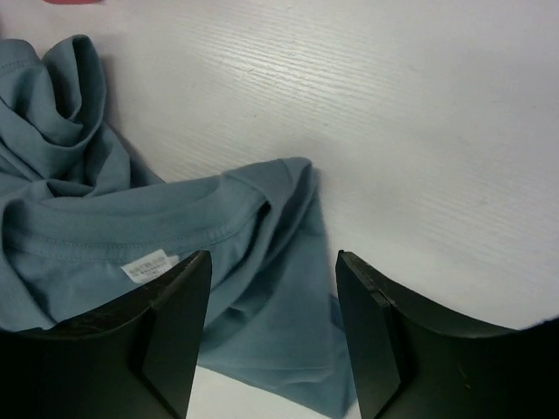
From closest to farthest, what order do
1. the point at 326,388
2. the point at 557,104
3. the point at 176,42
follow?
the point at 557,104
the point at 326,388
the point at 176,42

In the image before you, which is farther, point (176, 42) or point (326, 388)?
point (176, 42)

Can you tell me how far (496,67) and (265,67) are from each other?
136mm

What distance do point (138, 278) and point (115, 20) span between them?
194 mm

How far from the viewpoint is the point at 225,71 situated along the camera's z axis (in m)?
0.242

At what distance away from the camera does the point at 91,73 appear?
0.833 ft

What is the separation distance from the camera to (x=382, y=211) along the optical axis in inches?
8.75

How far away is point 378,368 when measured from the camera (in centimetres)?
9.4

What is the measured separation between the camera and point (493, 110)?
202mm

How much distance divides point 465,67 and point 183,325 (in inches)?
7.98

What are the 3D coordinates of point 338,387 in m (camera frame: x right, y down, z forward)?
(0.037, 0.113, 0.225)

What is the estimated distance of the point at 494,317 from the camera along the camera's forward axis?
21.0 cm

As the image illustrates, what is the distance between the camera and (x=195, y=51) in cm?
24.6

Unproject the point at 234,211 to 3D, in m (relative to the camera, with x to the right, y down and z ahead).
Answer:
(-0.025, 0.001, 0.200)

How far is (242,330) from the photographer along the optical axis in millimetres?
208

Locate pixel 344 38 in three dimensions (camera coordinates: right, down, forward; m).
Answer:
(0.040, -0.106, 0.220)

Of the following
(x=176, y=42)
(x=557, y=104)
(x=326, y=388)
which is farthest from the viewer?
(x=176, y=42)

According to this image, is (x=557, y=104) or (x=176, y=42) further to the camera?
(x=176, y=42)

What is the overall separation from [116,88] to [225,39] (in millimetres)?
93

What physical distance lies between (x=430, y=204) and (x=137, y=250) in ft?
0.573

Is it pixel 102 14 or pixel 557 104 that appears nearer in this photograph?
pixel 557 104

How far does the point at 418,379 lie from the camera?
0.067 metres
